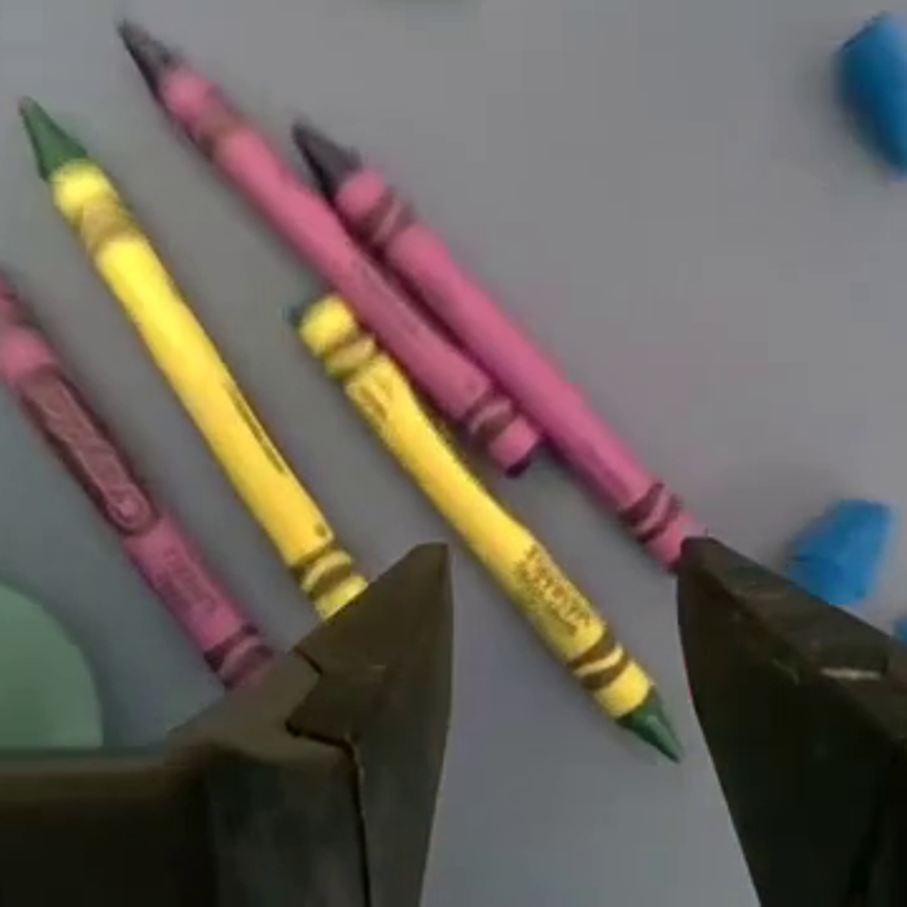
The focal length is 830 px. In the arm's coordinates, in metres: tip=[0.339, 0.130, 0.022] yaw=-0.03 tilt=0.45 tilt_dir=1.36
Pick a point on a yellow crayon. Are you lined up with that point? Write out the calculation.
Yellow crayon: at (474, 525)
Spot straight below the gripper: (545, 580)
Offset right in the image ≈ -0.010 m
Offset up in the image ≈ 0.009 m
Image right, in the arm's axes = (cos(yaw), sin(yaw)) = (cos(-0.03), sin(-0.03)) = (1.000, -0.030)
Image up, in the arm's axes = (-sin(yaw), cos(yaw)) = (0.030, 1.000)
Move = offset right × image right + offset up × image up = -0.010 × (1.000, -0.030) + 0.009 × (0.030, 1.000) = (-0.010, 0.009) m
New position = tip + move = (0.339, 0.130) + (-0.010, 0.009) = (0.329, 0.139) m
Distance to move = √((-0.010)² + 0.009²) = 0.013 m
Lined up (within 0.02 m)? 0.013 < 0.02, so yes
